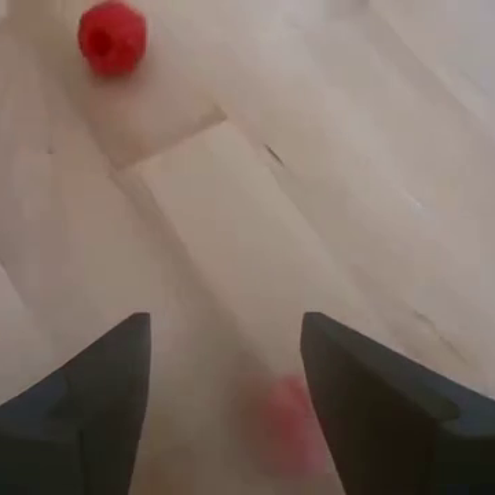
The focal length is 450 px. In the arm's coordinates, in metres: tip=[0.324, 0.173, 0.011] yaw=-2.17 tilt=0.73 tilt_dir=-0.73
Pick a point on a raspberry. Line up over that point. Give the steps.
Raspberry: pixel (110, 33)
Spot straight below the gripper: (212, 343)
Offset right in the picture ≈ -0.037 m
Offset up in the picture ≈ 0.100 m
Picture right, in the arm's axes = (cos(yaw), sin(yaw)) = (cos(-2.17), sin(-2.17)) = (-0.564, -0.826)
Picture up, in the arm's axes = (-sin(yaw), cos(yaw)) = (0.826, -0.564)
Move = offset right × picture right + offset up × picture up = -0.037 × (-0.564, -0.826) + 0.100 × (0.826, -0.564) = (0.103, -0.026) m
Target = tip + move = (0.324, 0.173) + (0.103, -0.026) = (0.427, 0.147) m
Distance to move = √(0.103² + (-0.026)²) = 0.106 m
Lined up to begin with (within 0.02 m)? 0.106 ≥ 0.02, so no
